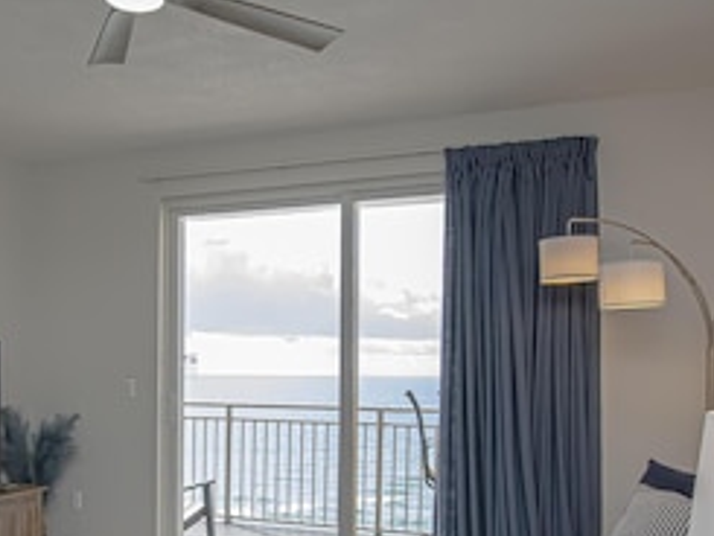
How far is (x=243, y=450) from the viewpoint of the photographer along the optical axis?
584cm

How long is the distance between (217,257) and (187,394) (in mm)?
894

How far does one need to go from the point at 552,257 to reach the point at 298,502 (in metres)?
2.83

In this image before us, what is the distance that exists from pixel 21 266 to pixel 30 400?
2.92 ft

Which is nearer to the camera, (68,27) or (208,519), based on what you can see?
(68,27)

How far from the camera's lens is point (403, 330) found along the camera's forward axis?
16.3ft

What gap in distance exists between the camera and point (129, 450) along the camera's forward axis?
4909 millimetres

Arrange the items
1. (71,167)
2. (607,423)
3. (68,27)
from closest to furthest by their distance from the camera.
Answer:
1. (68,27)
2. (607,423)
3. (71,167)

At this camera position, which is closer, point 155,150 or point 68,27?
point 68,27

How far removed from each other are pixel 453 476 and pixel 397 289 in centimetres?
117

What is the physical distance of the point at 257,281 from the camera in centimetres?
537

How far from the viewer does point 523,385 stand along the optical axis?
429cm

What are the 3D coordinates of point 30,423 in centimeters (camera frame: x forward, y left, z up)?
(509, 215, -102)

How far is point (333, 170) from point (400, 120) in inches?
17.3

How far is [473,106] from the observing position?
4520mm

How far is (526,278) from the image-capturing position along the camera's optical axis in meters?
4.38

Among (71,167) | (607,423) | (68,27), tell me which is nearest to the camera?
(68,27)

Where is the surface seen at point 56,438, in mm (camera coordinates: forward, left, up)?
(4872, 1887, -1066)

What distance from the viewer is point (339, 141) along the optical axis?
15.7 ft

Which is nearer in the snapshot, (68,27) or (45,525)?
(68,27)

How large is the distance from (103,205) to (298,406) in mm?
1895

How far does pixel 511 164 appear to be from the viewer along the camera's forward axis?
446 cm

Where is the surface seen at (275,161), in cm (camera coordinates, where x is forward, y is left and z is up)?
(485, 50, 59)
